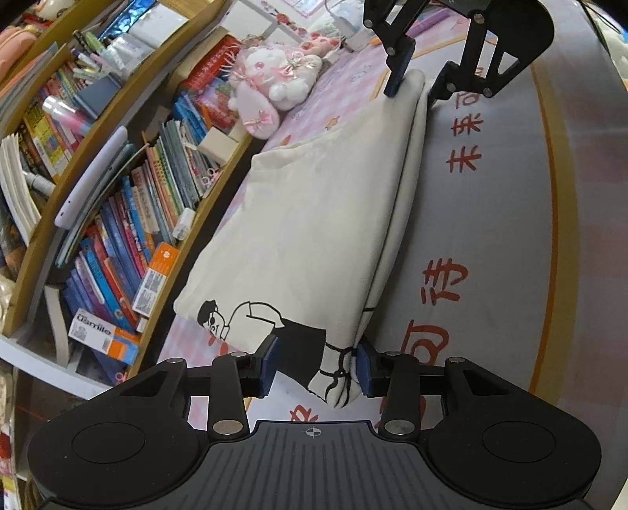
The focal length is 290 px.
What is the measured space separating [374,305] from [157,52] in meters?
0.634

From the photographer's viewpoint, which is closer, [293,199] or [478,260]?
[478,260]

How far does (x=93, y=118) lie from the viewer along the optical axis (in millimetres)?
369

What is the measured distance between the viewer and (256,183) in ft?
1.251

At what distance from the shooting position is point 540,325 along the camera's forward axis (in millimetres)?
97

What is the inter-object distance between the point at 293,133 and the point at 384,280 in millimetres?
381

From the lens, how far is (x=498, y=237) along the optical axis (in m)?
0.130

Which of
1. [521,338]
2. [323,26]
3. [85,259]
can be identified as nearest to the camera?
[521,338]

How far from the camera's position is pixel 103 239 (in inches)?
18.83

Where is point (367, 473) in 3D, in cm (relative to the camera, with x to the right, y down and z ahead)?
(1.0, 3.8, 4.6)

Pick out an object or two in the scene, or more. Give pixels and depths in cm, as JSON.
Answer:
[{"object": "bookshelf", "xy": [118, 188], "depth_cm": 47.6}, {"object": "bench", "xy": [491, 235], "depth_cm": 13.3}]

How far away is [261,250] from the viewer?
0.285m

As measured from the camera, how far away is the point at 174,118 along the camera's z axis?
56.6cm

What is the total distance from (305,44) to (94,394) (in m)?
0.852

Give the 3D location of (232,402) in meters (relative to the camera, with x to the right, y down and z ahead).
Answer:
(-0.021, 0.034, 0.070)

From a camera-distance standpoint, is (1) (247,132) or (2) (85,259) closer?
(2) (85,259)

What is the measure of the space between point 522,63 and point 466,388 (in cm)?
18.0

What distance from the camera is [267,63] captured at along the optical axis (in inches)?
18.64
